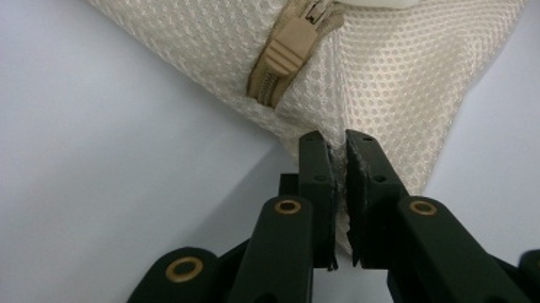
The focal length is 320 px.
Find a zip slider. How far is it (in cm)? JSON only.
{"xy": [293, 41], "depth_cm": 8.6}
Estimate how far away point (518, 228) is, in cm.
12.7
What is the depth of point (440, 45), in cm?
14.5
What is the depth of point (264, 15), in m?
0.088
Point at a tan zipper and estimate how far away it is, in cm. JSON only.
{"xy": [311, 16], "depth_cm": 8.7}
